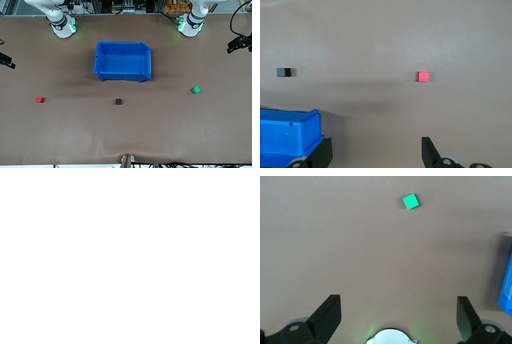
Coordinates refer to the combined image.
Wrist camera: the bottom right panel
[request] How far do the arm's fingertips sit from the green cube @ <411, 201>? I need it in mm. Return JSON.
[reply] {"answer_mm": 424}
